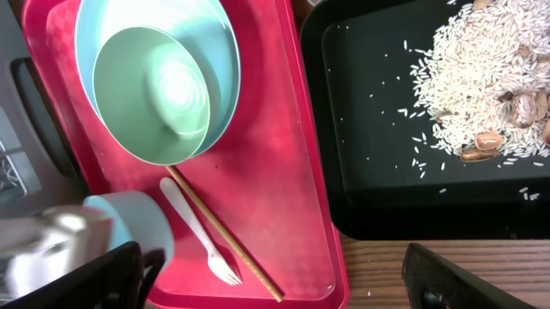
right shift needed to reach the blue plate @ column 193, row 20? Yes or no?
no
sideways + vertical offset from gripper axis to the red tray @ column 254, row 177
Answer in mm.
left: 19; down: 70
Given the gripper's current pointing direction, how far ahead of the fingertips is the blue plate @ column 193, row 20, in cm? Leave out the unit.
20.4
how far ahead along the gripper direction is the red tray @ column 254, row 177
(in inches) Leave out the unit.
7.1
